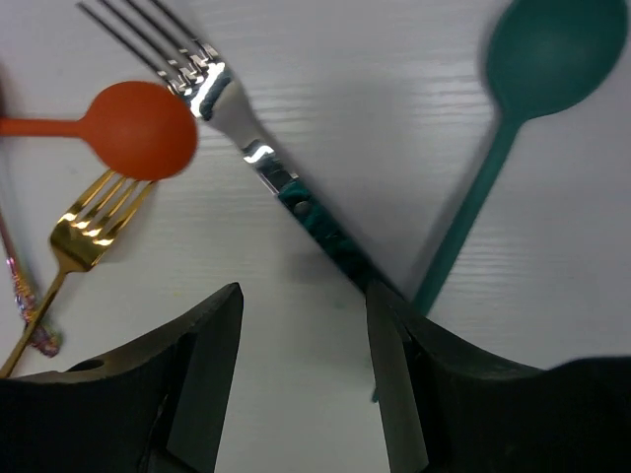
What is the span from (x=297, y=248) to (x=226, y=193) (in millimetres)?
40

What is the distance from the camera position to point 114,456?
6.1cm

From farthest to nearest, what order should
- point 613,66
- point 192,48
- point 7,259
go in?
point 7,259, point 192,48, point 613,66

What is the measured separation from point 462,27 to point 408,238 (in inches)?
3.32

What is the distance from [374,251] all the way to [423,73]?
0.246ft

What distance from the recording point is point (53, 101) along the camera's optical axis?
172mm

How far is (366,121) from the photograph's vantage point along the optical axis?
15.8 centimetres

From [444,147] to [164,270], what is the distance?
14.0 cm

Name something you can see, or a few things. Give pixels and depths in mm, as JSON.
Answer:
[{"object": "teal handle", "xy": [321, 226], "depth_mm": 163}, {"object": "teal spoon", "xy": [545, 56], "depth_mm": 134}]

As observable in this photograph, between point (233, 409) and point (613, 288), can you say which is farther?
point (233, 409)

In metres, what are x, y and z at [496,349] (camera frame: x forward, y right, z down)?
(0.179, 0.083, 0.051)

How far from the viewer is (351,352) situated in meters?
0.189

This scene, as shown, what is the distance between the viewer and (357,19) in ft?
0.484

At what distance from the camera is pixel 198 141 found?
169mm

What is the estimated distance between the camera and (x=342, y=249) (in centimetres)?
16.4

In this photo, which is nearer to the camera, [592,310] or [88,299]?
[592,310]

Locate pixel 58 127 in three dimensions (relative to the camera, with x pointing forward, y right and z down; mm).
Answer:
(169, -114, -49)

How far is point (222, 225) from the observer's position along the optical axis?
17.9 centimetres
